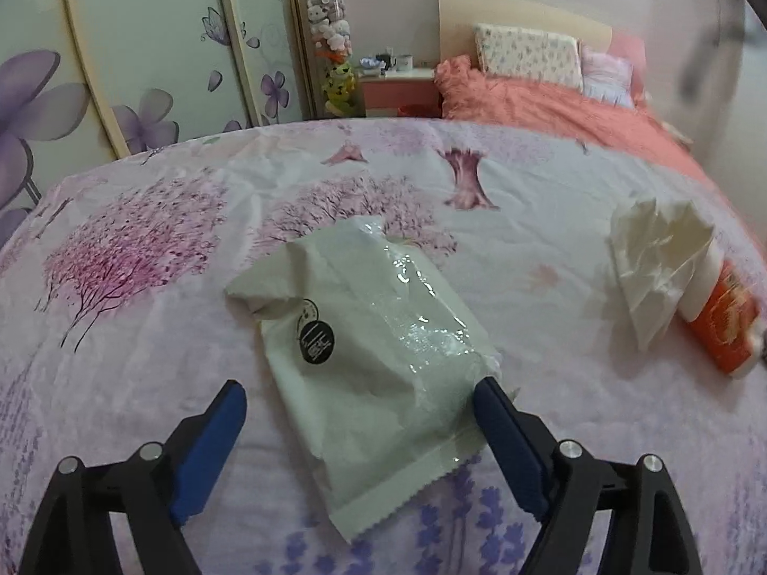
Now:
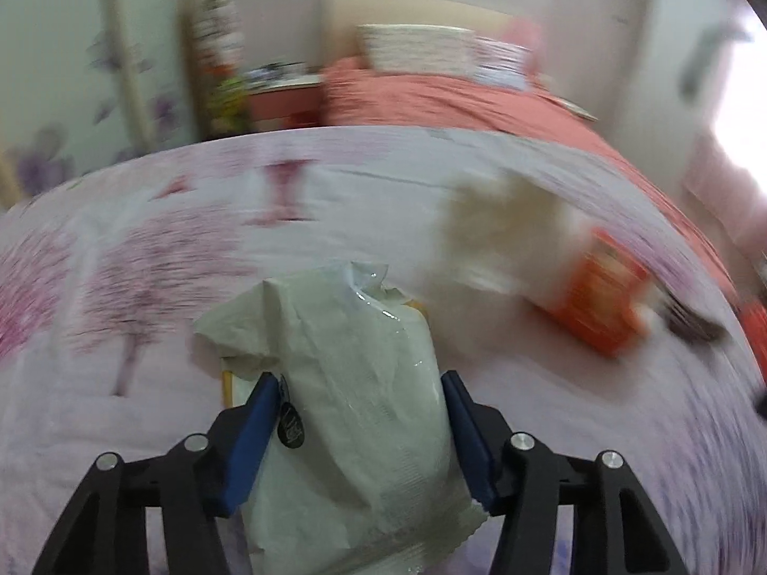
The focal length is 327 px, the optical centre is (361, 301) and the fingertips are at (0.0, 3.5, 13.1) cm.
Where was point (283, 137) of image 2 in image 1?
[438, 126]
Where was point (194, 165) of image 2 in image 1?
[358, 138]
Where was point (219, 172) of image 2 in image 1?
[389, 149]
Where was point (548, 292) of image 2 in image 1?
[694, 307]
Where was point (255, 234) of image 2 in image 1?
[448, 212]
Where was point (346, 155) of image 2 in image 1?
[509, 154]
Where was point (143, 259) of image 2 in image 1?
[328, 217]
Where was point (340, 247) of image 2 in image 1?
[528, 237]
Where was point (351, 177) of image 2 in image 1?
[523, 175]
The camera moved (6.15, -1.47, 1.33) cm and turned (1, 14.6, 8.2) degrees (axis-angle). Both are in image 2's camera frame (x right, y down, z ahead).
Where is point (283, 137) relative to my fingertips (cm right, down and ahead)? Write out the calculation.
In image 1: (438, 126)
Lens distortion: too large to triangulate
Depth by eye ≈ 29.3 cm
Right of the camera ≈ -8.0 cm
Down from the camera ≈ -16.5 cm
Offset = (right, down, depth) - fingertips = (-8.0, -16.5, 29.3) - (0.0, 3.5, 13.1) = (-8.0, -20.0, 16.2) cm
Between the fingers? no
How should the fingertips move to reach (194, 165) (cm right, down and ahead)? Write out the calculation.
In image 1: (358, 138)
Lens distortion: too large to triangulate
Depth by eye ≈ 26.1 cm
Right of the camera ≈ -16.0 cm
Down from the camera ≈ -12.9 cm
Offset = (right, down, depth) - fingertips = (-16.0, -12.9, 26.1) - (0.0, 3.5, 13.1) = (-16.0, -16.4, 13.0) cm
Between the fingers? no
